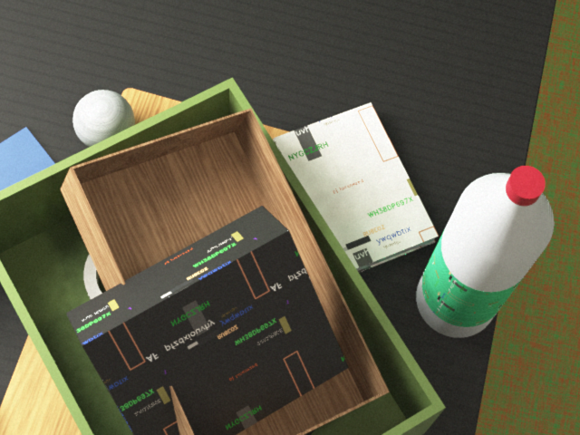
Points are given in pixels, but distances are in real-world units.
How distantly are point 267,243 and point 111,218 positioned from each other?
0.184 metres

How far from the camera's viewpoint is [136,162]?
1.083 m

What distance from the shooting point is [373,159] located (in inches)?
48.86

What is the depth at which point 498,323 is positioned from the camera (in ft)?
6.710

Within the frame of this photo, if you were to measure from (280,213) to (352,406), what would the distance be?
7.97 inches

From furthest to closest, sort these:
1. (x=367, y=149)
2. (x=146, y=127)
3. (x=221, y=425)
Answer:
(x=367, y=149) > (x=146, y=127) > (x=221, y=425)

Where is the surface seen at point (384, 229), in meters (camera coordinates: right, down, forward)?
(0.103, 0.013, 1.209)

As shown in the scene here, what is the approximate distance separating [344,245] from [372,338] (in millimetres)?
128

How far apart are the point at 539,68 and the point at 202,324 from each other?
58.2 cm

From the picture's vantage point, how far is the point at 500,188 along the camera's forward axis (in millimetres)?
945

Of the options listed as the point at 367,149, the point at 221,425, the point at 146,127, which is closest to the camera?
the point at 221,425

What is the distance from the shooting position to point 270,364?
3.302 ft

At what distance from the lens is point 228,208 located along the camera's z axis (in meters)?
1.109

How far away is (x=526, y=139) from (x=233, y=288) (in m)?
0.480

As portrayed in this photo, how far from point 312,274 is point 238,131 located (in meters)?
0.164

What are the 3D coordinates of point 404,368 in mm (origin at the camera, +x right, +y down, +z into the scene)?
(109, 144, 1063)

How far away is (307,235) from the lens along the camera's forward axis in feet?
3.529

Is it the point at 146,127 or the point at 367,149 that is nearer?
the point at 146,127

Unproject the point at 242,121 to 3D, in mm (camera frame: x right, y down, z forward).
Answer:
(-48, -96, 1116)

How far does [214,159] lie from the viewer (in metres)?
1.122

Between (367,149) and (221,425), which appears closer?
(221,425)

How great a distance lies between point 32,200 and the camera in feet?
3.703
